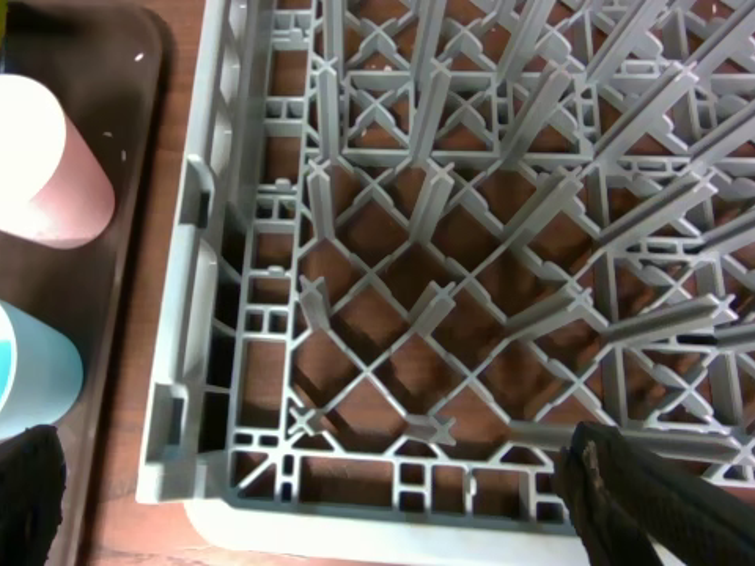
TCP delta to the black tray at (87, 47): Left by 157 mm, up by 72 mm, forward by 323 mm
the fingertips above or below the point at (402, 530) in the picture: Above
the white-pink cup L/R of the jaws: Left
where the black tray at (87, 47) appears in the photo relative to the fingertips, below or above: Above
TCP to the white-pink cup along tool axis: 192 mm
